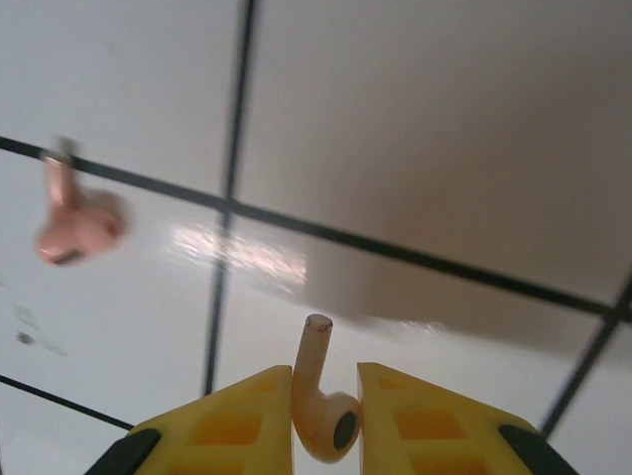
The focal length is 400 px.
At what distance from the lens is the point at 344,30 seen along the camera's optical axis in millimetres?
85

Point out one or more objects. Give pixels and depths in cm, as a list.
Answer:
- white tiled counter [449, 115]: 8.6 cm
- small pale pink-white plastic earbud [320, 399]: 9.0 cm

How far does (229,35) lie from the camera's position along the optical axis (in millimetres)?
91

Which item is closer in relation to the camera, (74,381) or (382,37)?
(382,37)

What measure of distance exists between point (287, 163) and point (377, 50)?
0.107 ft

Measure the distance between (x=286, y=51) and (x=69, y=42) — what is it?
0.058 m

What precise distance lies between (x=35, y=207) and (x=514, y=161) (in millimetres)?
136

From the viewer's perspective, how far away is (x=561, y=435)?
0.353 feet

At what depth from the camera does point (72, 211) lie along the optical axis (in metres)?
0.114

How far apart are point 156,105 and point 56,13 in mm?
33

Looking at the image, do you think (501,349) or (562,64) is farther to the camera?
(501,349)

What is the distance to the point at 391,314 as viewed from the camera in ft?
0.351

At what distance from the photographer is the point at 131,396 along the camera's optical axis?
0.145m

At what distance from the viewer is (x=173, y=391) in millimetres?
138

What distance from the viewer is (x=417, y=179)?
9.3 cm

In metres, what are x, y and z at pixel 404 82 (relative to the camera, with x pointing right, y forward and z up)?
(0.019, 0.086, 0.034)

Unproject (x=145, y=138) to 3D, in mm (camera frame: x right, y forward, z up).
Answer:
(-45, 106, 26)

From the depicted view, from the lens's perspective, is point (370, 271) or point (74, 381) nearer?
point (370, 271)
